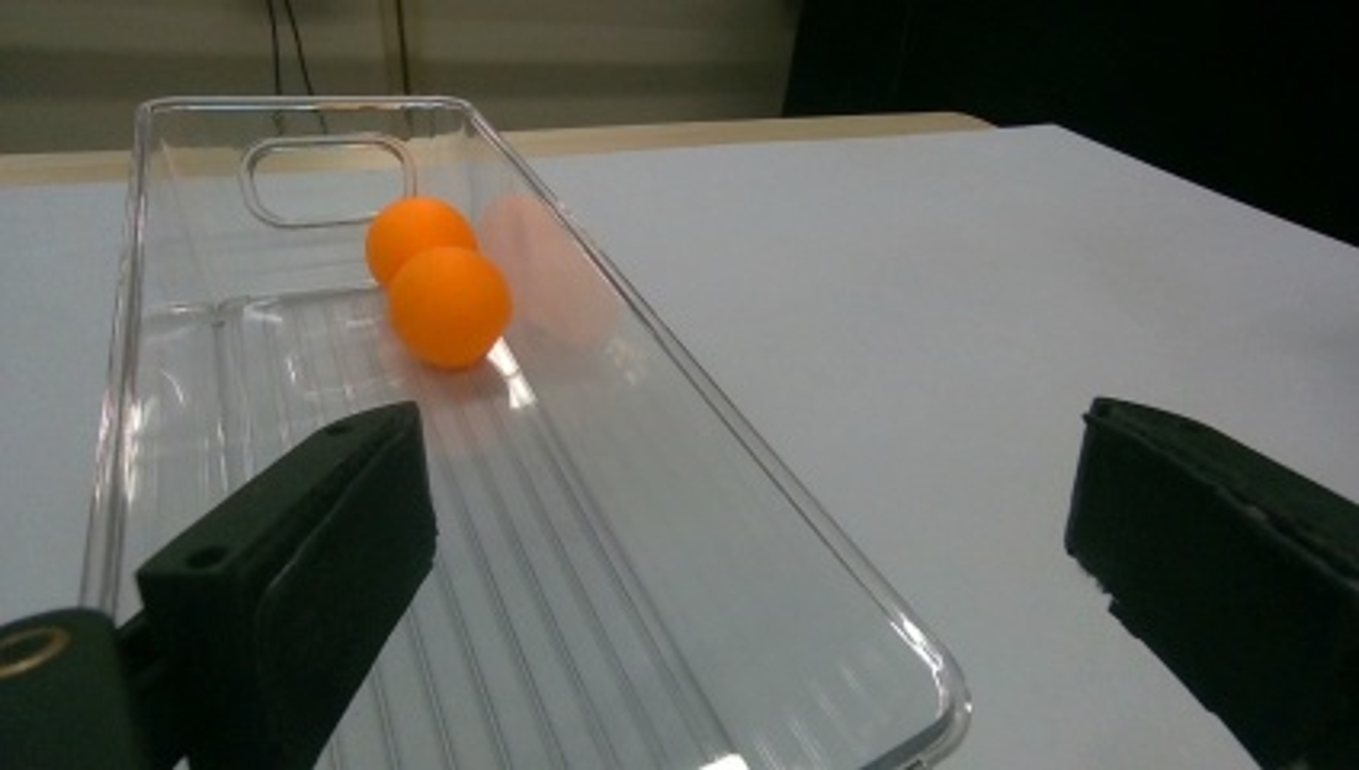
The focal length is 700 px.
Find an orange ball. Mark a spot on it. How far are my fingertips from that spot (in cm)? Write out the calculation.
Where the fingertips would meet: pixel (739, 431), depth: about 11.4 cm
Orange ball: pixel (450, 306), depth: about 22.2 cm
Forward = object depth - fingertip depth = 22.2 - 11.4 = 10.8 cm
Right of the fingertips: about -8.3 cm
Down from the fingertips: about -3.3 cm
Distance = sqrt(forward^2 + right^2 + down^2) = sqrt(10.8^2 + (-8.3)^2 + (-3.3)^2) = 14.0 cm
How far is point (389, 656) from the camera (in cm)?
16.4
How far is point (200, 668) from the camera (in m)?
0.06
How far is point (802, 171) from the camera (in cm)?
45.0
